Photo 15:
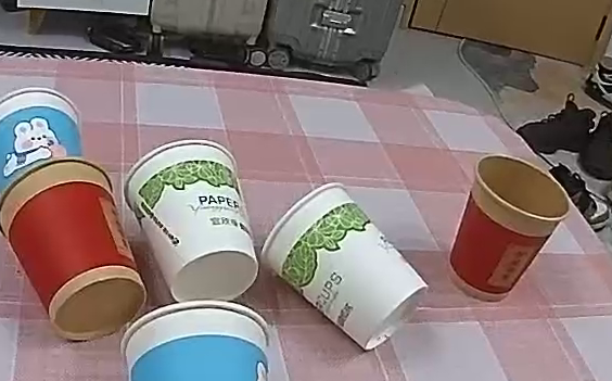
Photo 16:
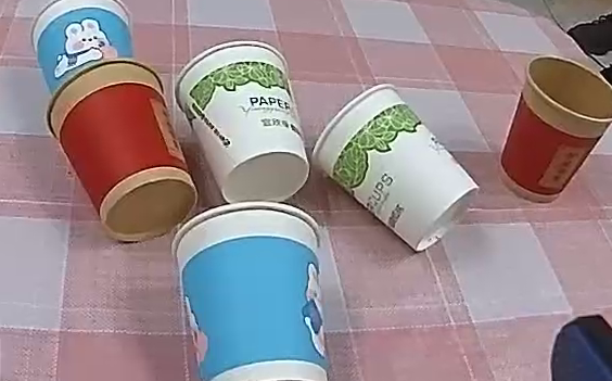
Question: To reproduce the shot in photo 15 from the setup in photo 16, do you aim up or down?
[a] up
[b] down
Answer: a

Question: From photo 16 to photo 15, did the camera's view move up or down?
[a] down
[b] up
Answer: b

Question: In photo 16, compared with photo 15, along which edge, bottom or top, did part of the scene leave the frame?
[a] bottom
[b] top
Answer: b

